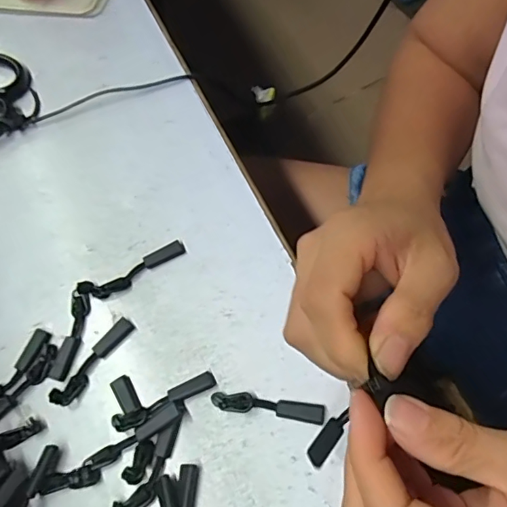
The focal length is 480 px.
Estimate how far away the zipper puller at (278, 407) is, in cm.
24.8
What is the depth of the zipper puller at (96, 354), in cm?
26.7
